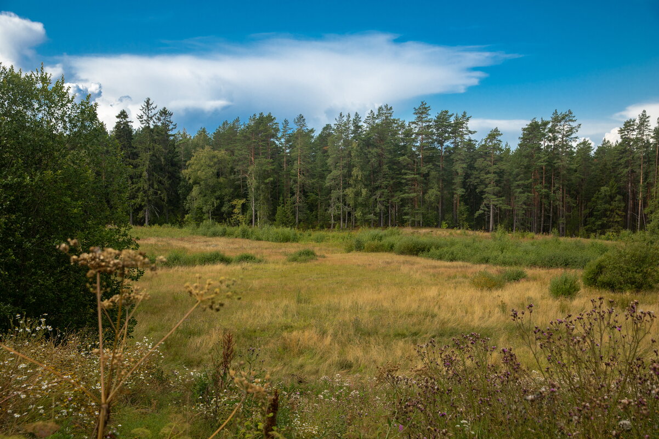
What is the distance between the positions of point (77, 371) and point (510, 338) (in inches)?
327

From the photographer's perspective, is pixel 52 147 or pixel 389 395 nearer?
pixel 389 395

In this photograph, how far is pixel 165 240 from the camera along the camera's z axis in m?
33.7

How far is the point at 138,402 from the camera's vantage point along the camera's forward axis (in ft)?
14.3

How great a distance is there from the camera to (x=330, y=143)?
165ft

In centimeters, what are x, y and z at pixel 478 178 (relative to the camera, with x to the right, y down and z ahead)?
(2296, -632, 5409)

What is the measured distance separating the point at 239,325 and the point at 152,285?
6.74 m

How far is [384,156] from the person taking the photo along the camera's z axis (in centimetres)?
5197

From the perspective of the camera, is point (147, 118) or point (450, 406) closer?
point (450, 406)

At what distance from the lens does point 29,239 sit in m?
6.02

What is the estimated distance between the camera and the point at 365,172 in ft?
161

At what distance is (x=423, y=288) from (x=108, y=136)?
38.7 ft

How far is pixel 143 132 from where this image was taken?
54.7m

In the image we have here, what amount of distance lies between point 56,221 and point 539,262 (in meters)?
24.2

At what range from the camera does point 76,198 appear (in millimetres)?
7238

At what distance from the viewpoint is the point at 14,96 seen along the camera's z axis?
22.9 feet

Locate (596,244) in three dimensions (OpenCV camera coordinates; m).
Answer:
(20.23, 1.87, 26.69)

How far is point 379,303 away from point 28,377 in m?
9.40

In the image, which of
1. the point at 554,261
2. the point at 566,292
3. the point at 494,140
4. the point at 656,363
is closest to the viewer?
the point at 656,363

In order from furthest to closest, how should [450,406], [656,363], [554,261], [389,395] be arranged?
1. [554,261]
2. [389,395]
3. [450,406]
4. [656,363]

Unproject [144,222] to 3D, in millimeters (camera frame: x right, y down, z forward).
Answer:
(-27899, 413, 53062)

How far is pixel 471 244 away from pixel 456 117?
31654 mm

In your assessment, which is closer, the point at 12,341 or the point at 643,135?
the point at 12,341
